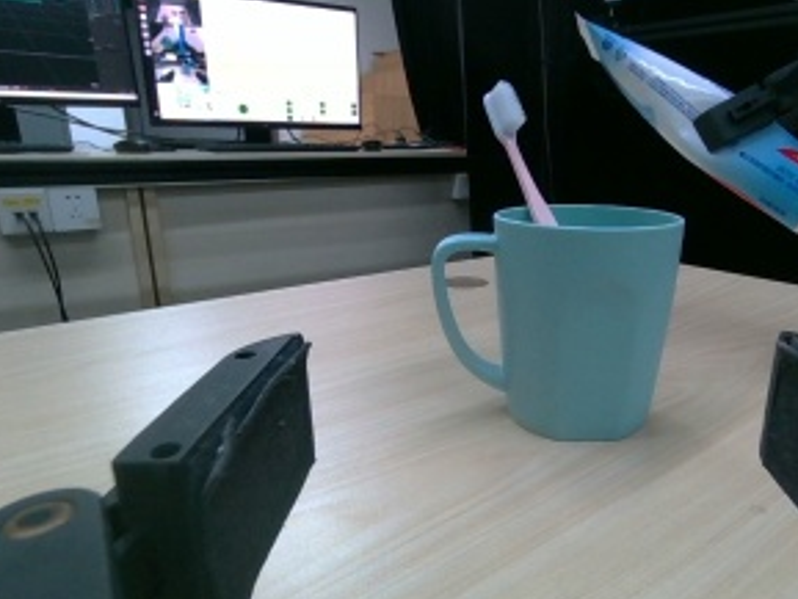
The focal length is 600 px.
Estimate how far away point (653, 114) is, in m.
0.38
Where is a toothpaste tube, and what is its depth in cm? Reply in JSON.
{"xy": [769, 169], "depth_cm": 33.5}
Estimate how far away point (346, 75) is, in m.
1.81
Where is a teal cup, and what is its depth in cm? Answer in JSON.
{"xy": [586, 271], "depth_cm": 24.6}
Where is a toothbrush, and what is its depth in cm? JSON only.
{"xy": [503, 106], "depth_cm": 31.1}
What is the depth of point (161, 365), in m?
0.37
